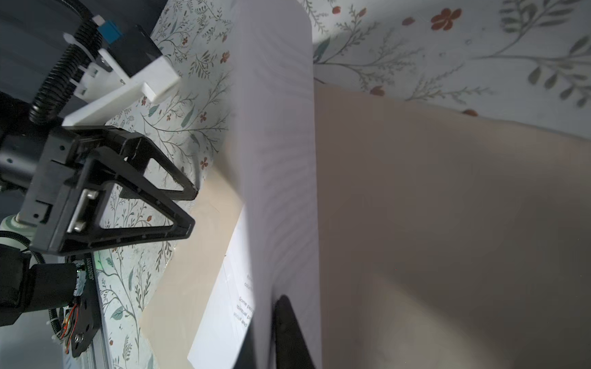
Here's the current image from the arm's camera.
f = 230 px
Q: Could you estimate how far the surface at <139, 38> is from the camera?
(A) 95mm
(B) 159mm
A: (B)
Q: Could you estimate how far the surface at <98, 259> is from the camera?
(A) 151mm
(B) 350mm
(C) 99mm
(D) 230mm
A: (B)
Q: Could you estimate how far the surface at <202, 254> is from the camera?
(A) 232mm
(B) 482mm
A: (A)
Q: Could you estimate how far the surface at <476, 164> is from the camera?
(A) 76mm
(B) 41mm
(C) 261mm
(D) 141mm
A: (D)
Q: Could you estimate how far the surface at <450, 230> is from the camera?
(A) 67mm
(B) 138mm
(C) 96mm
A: (B)
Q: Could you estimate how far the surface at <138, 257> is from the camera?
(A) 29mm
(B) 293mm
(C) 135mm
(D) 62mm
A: (B)
